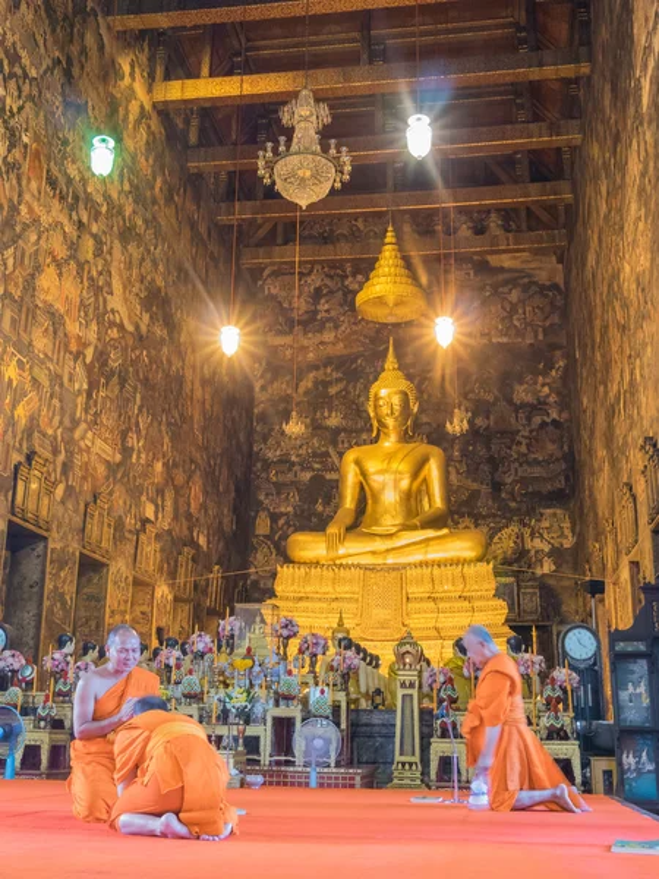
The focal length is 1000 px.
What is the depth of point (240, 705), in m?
6.270
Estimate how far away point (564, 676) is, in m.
6.193
